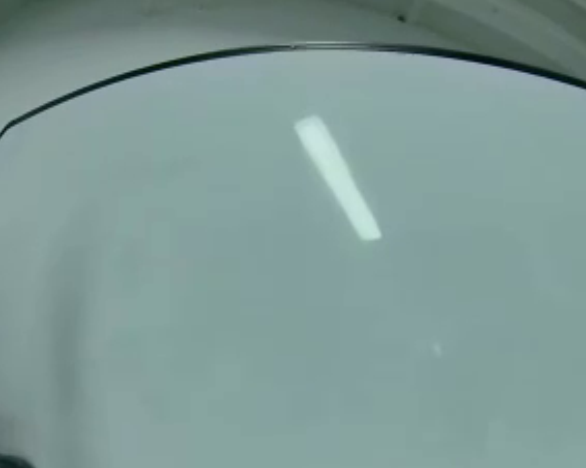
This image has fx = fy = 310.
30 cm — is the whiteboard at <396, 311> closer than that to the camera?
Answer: yes
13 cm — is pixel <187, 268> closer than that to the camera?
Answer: no
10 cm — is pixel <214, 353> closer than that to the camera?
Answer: no
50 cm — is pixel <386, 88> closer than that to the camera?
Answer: yes
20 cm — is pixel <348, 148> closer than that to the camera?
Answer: no
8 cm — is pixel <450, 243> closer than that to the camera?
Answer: no
